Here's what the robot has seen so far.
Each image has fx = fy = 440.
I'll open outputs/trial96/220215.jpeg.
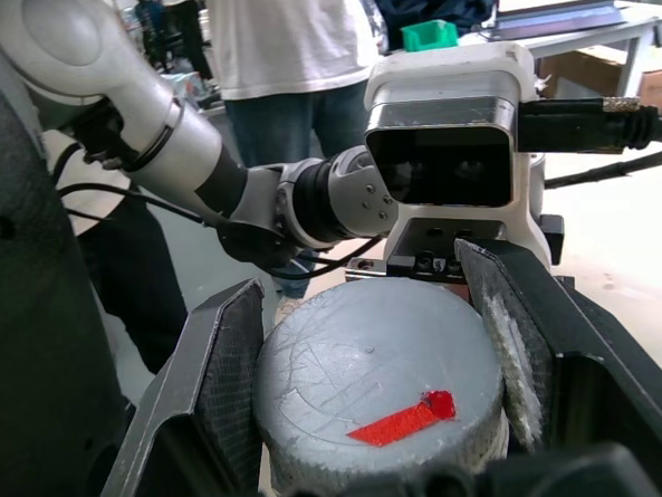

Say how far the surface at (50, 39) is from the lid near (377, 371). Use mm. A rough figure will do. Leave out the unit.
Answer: 240
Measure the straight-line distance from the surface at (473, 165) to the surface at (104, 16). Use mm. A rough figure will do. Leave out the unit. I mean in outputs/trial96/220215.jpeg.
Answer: 214
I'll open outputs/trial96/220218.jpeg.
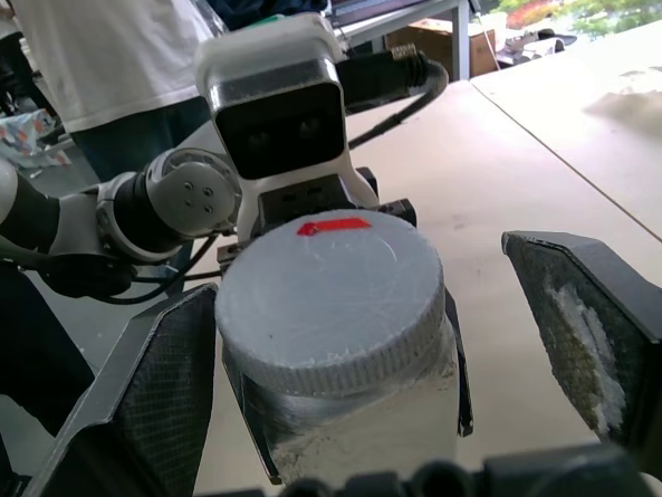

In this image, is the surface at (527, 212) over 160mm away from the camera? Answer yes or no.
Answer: Yes.
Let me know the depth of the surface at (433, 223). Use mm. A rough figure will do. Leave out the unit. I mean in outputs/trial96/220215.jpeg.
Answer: 169
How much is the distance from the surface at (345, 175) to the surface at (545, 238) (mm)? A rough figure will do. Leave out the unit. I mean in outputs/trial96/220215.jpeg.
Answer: 142
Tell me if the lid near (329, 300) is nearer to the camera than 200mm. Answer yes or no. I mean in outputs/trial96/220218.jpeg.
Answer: Yes.
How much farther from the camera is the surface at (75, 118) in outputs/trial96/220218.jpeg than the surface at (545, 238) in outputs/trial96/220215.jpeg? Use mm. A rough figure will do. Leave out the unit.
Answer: 782
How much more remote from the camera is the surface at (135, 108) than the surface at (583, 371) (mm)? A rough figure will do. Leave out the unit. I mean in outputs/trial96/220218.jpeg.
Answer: 881
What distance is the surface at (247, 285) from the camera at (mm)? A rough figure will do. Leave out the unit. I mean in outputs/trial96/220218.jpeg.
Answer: 92
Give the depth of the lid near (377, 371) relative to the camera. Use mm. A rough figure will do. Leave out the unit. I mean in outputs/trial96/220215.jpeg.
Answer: 80
